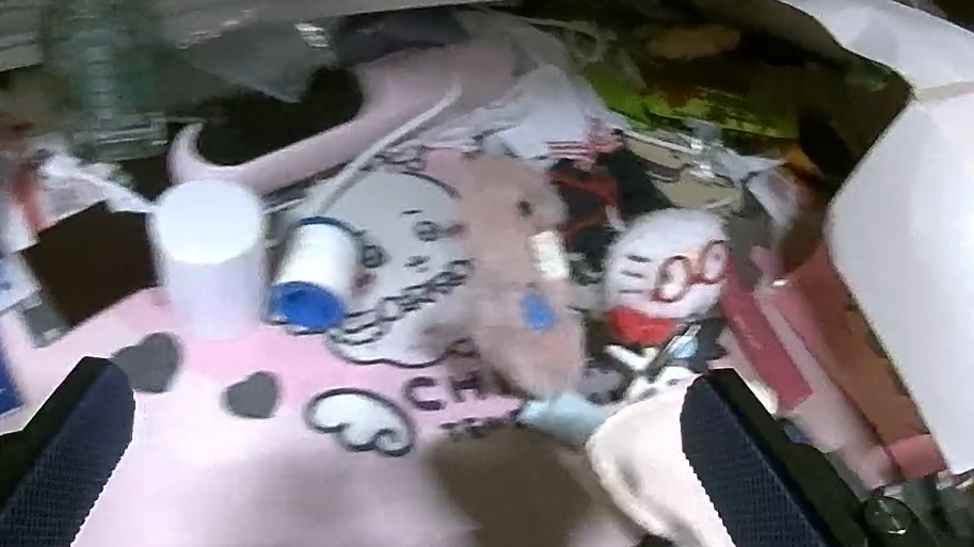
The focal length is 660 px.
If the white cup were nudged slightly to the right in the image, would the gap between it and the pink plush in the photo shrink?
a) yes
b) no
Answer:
a
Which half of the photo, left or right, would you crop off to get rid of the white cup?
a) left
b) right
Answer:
a
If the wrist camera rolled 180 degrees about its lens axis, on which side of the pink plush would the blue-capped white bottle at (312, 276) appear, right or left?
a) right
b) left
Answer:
a
